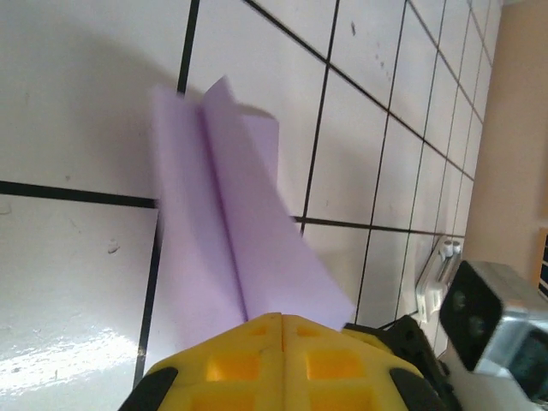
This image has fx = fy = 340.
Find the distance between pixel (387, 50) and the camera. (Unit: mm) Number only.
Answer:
274
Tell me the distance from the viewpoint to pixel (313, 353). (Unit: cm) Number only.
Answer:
7.1
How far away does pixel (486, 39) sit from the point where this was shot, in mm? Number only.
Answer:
540
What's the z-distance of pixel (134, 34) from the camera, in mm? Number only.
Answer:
121
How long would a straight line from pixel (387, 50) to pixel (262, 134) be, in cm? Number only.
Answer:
16.5
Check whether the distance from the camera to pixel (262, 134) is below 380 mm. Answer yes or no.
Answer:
Yes.
